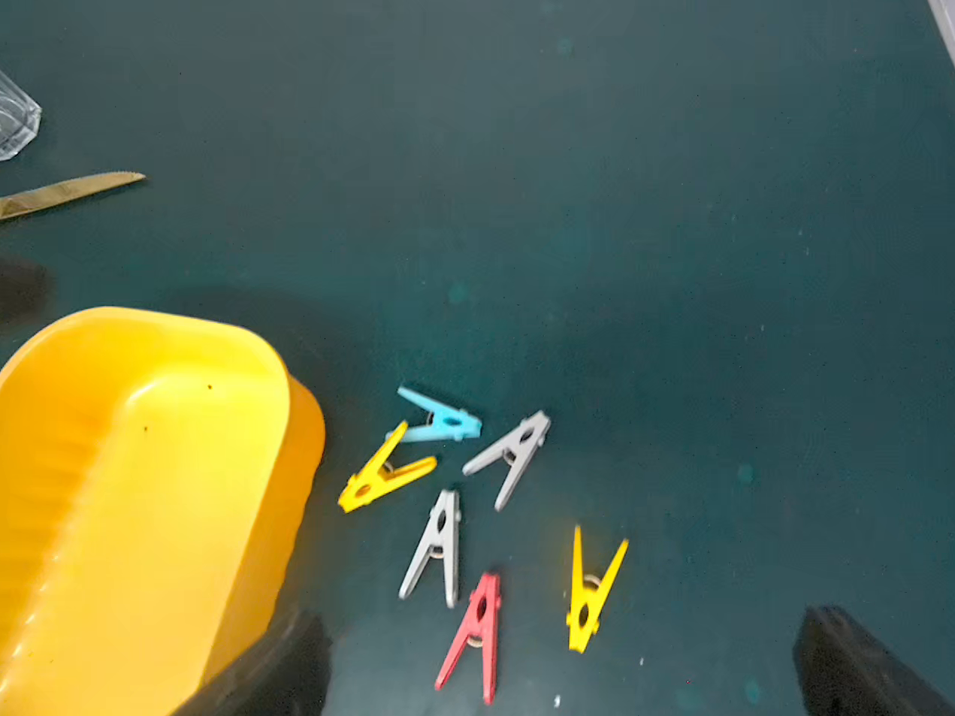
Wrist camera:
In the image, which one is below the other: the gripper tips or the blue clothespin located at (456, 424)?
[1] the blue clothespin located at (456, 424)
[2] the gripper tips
[2] the gripper tips
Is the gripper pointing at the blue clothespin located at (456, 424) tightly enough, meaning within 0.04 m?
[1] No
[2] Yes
[1] No
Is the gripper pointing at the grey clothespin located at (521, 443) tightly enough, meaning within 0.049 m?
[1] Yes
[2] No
[2] No
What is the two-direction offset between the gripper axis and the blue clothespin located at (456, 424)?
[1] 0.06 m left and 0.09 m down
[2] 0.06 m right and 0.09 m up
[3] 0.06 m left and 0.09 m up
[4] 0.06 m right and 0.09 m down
[1] 0.06 m left and 0.09 m down
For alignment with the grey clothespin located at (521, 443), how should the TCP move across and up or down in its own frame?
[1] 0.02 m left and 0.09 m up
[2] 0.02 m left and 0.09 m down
[2] 0.02 m left and 0.09 m down
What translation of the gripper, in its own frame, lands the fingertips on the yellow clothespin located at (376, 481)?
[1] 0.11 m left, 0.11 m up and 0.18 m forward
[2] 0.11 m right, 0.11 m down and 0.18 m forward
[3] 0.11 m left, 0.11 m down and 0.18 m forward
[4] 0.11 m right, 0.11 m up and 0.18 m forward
[3] 0.11 m left, 0.11 m down and 0.18 m forward
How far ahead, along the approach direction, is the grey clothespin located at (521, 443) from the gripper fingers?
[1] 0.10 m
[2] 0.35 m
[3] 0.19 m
[3] 0.19 m
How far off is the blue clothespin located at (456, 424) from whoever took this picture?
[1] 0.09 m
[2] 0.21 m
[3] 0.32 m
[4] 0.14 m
[3] 0.32 m
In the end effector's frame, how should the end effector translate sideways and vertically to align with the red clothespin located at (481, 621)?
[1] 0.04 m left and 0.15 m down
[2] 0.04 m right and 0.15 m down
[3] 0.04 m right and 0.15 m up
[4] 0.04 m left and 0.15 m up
[1] 0.04 m left and 0.15 m down
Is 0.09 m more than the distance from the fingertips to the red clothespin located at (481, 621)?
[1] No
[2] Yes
[1] No
